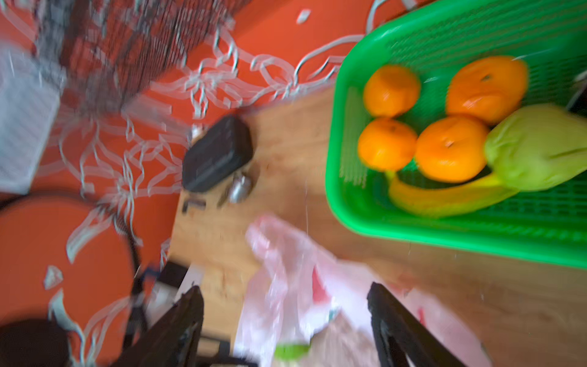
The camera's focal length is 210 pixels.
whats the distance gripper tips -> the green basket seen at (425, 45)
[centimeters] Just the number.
34.6

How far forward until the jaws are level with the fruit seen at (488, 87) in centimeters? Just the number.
19.7

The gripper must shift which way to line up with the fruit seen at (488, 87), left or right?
right

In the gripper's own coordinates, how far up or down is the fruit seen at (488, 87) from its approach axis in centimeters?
up 7.2

